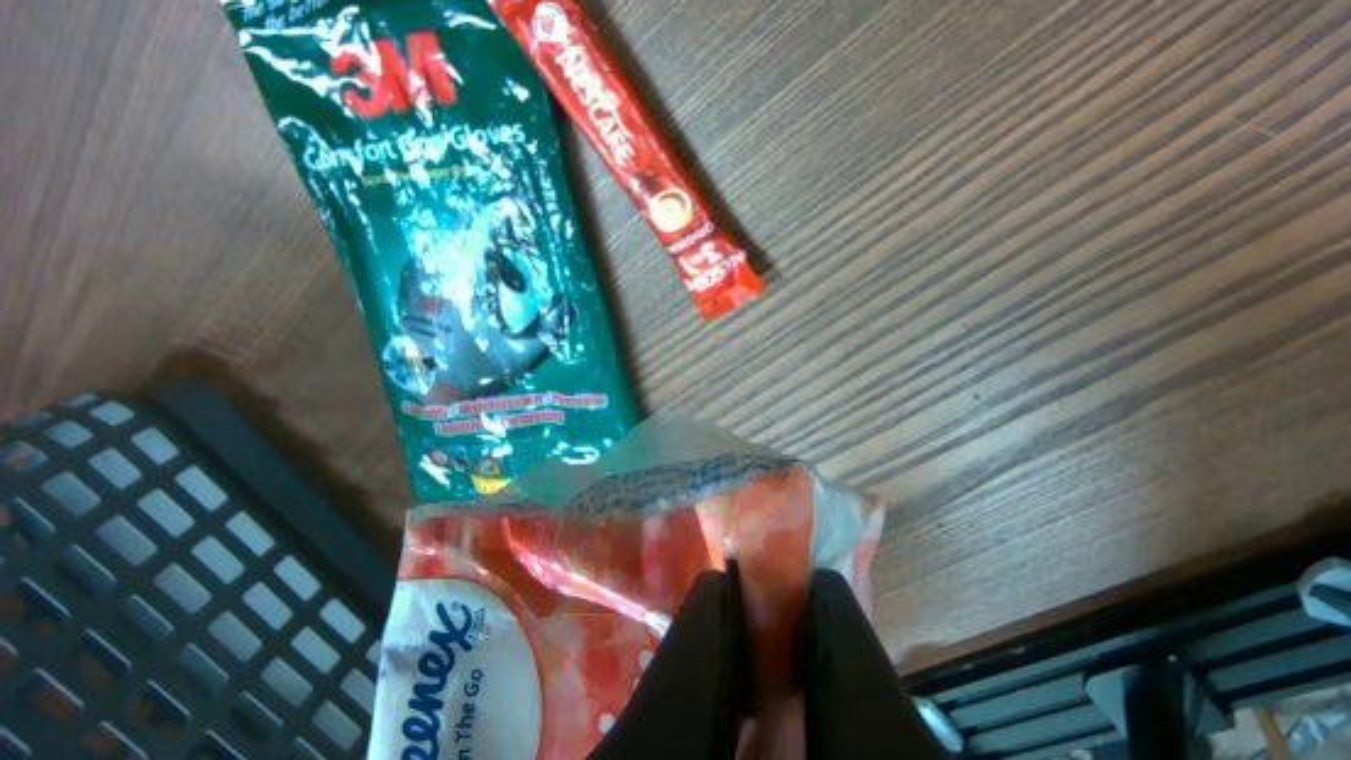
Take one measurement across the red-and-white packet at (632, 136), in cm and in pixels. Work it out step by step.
Physical size ≈ 2.5 cm
Opposite edges: (601, 157), (652, 123)
Apparent size = √((652 - 601)² + (157 - 123)²) = 61 px
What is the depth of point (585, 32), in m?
0.298
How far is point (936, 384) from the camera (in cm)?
33.5
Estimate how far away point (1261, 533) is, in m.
0.323
